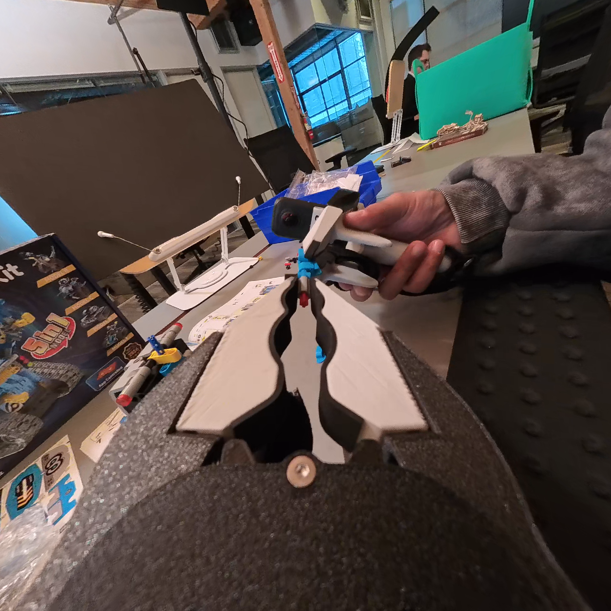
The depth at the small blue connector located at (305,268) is 15.9 centimeters.
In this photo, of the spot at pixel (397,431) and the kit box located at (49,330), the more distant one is the kit box located at (49,330).
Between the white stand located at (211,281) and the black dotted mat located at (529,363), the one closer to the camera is the black dotted mat.
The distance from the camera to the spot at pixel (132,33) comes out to 337.0 centimeters.
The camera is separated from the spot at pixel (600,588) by 10.0 centimeters.
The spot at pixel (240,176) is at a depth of 60.4 centimeters.
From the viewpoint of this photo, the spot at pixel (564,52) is 209.1 centimeters away.
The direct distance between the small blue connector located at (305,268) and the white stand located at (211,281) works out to 52.8 centimeters.
